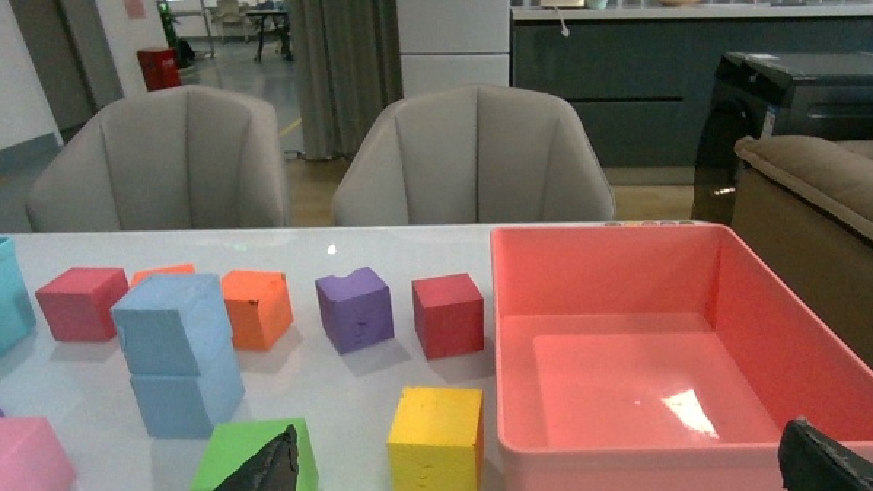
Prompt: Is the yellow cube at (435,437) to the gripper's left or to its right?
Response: left

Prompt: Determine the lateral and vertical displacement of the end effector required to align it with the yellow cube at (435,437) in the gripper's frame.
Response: left 3.0 cm and down 20.0 cm

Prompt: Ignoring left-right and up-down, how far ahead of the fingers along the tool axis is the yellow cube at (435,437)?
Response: 21.9 cm

